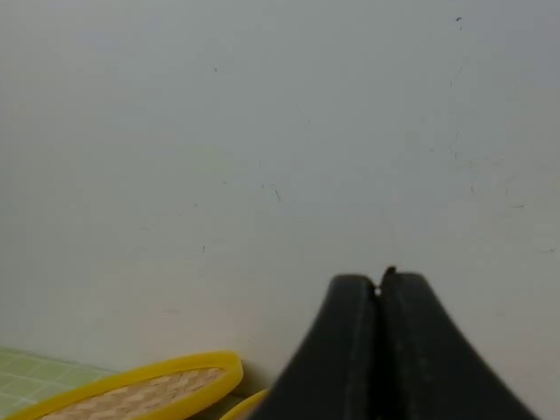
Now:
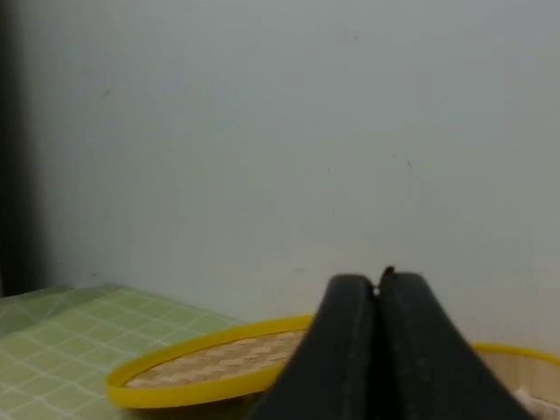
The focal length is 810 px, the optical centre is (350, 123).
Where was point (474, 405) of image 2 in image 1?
on the gripper
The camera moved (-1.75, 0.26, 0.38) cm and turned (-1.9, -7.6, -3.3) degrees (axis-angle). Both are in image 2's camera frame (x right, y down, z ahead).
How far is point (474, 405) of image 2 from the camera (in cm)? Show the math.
Match in image 1: it moves with the camera, so can't triangulate
Depth ≈ 8.0 cm
